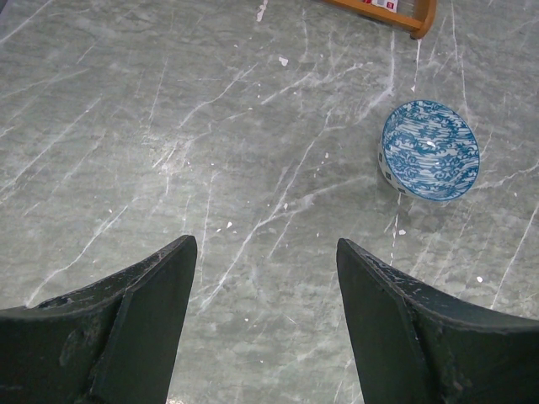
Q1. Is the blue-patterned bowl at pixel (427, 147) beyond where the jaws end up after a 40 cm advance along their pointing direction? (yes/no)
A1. no

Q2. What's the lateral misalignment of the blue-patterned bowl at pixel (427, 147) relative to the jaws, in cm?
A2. 19.3 cm right

